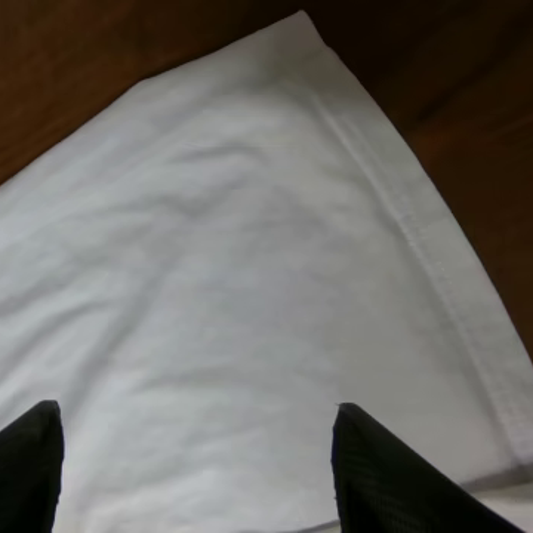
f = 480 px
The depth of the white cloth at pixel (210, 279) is 0.222 m.
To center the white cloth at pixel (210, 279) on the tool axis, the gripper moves 0.005 m right and 0.027 m down.
